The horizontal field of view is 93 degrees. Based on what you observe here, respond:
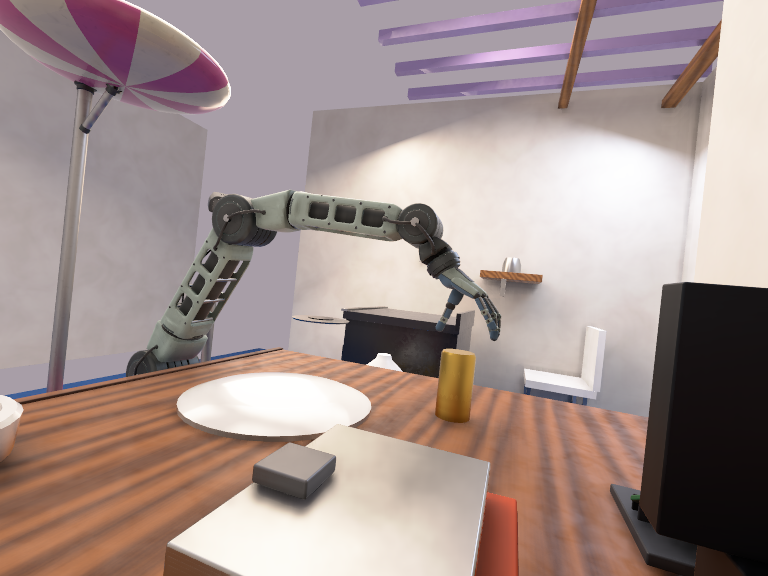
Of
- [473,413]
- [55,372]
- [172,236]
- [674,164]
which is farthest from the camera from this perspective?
[172,236]

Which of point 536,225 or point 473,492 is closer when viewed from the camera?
point 473,492

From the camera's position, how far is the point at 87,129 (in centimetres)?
119.4

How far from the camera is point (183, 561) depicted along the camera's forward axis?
0.17m

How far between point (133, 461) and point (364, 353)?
2.26 metres

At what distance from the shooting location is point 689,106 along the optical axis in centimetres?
301.0

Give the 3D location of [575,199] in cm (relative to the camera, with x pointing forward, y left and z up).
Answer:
(327.3, -172.1, 79.5)

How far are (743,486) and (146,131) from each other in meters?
5.48

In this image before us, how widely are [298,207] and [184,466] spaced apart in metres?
0.50

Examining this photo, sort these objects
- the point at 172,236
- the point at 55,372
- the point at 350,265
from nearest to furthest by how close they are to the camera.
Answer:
the point at 55,372
the point at 350,265
the point at 172,236

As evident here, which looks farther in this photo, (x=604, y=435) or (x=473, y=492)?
(x=604, y=435)

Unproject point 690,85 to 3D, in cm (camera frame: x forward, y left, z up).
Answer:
(273.5, -230.2, 152.1)

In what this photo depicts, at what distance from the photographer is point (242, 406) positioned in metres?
0.58

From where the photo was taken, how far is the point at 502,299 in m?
3.45

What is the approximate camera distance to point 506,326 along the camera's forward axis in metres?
3.43

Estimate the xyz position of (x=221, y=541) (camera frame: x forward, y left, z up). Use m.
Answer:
(0.178, 0.079, -0.124)

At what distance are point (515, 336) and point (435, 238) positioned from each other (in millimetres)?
3012

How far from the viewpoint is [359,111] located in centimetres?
402.4

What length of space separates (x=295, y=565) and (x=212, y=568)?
37 millimetres

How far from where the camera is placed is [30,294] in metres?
3.45

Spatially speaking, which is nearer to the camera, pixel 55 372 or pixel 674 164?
pixel 55 372

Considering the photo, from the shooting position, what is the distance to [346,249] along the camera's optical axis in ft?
13.19

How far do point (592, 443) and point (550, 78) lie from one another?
333.3 cm
